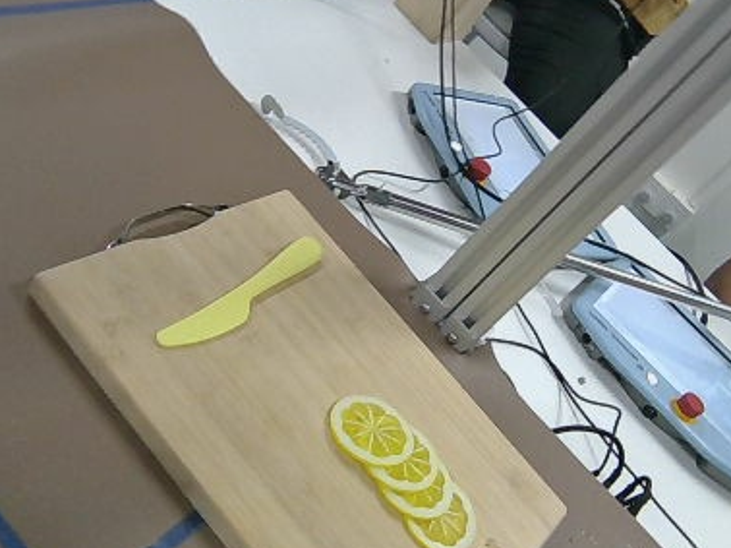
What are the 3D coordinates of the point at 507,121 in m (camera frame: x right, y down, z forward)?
(0.198, -0.213, 1.236)

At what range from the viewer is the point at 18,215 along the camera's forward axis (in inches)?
22.77

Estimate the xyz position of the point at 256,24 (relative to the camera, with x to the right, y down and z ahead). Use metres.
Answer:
(-0.133, -0.305, 1.094)

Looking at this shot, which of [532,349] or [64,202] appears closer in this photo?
[64,202]

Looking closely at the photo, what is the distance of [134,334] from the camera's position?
544 mm

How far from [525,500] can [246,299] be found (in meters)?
0.24

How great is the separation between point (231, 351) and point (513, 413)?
251mm

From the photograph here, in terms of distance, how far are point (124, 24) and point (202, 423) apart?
0.40 metres

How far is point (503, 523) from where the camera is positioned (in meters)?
0.61

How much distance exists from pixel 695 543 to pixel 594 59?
88.6cm

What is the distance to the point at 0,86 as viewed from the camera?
2.115ft

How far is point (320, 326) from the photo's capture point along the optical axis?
0.64 meters

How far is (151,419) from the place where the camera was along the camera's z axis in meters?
0.51

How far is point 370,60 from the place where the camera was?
3.935 feet

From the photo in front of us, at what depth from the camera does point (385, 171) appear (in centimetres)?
104.0

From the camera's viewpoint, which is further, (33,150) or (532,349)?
(532,349)

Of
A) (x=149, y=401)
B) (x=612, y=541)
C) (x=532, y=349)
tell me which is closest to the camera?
(x=149, y=401)

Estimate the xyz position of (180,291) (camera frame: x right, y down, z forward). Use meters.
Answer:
(-0.119, 0.011, 0.585)

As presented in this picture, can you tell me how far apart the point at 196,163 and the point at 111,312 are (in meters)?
0.20

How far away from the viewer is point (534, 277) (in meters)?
0.66

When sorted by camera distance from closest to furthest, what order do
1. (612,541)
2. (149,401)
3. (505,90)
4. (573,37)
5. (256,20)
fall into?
(149,401), (612,541), (256,20), (505,90), (573,37)

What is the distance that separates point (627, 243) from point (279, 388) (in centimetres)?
81.0

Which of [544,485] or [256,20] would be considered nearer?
[544,485]
